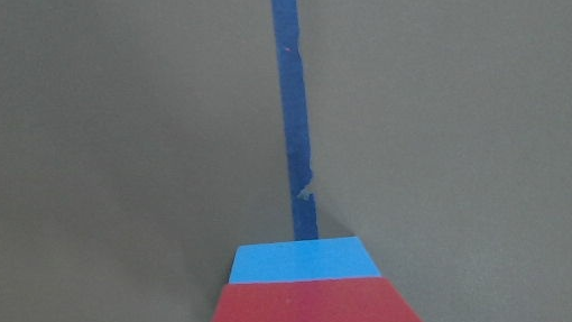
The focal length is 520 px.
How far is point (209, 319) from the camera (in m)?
0.217
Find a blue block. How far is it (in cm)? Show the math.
Location: (261, 264)
Endpoints: (233, 264), (369, 256)
Size in pixels = √((369 - 233)² + (264 - 256)²) = 136 px
True size ≈ 4.7 cm
Depth = focal length · true size / size in pixels = 520 · 4.7 / 136 = 18.0 cm
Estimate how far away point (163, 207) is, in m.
0.212
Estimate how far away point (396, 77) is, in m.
0.209
